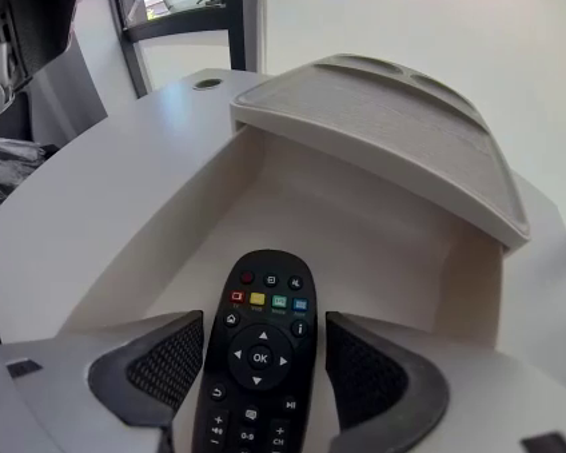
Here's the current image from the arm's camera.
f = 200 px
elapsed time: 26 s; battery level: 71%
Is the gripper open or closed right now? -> The gripper is open, with a gap between its two fingers.
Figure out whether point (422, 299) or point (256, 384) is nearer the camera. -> Point (256, 384).
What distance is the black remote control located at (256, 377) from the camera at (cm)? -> 8.5 cm.
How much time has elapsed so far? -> 26 seconds have elapsed.
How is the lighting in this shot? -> The scene is fairly bright, with soft shadows inside the container.
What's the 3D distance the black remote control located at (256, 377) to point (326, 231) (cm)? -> 11.8 cm.
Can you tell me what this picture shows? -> A gripper with two dark textured fingers is positioned around a black remote control in a pale open container with a raised, tray-like section at its far end, on a white table.
